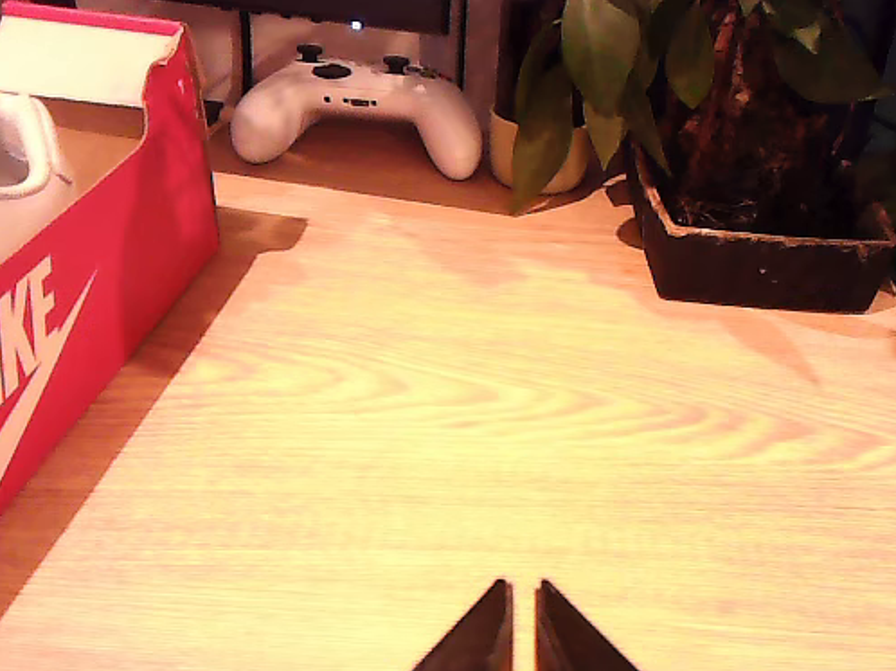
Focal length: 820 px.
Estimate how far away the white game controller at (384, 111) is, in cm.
51.1
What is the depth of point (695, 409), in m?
0.362
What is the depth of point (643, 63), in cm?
39.6
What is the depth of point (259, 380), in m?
0.353
